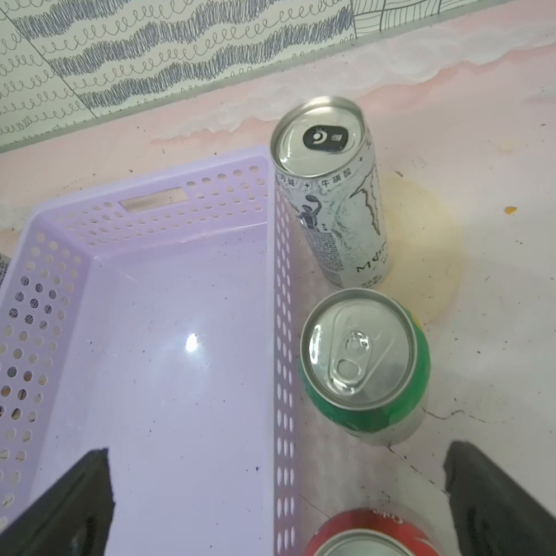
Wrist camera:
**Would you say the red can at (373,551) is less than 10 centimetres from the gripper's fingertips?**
Yes.

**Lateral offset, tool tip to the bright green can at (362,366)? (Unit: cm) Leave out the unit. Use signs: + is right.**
3.9

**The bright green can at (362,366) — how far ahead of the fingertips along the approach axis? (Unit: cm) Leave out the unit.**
7.2

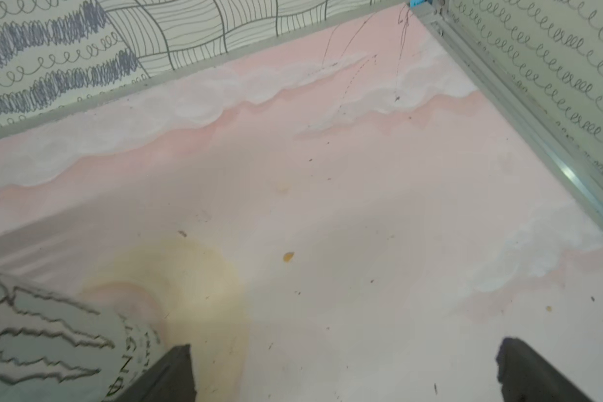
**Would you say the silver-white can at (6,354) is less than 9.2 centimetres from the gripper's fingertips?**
No.

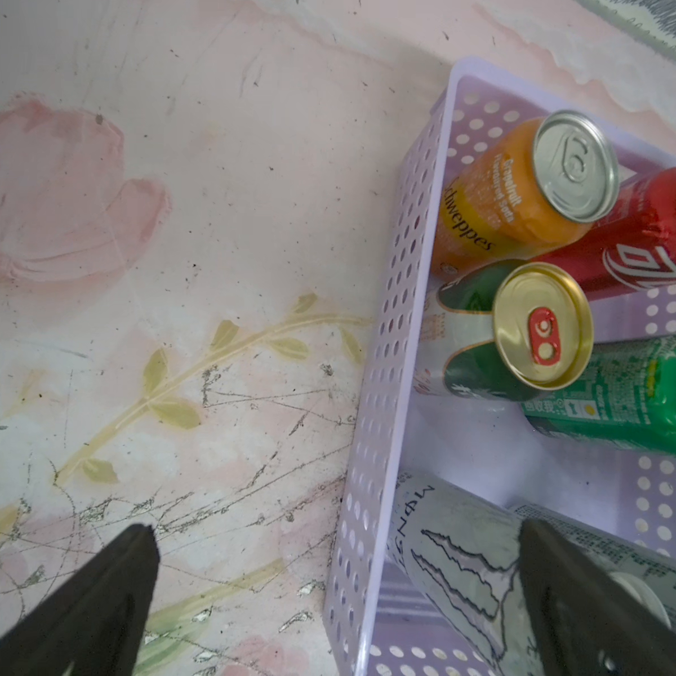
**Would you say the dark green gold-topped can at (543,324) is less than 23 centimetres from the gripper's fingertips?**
Yes.

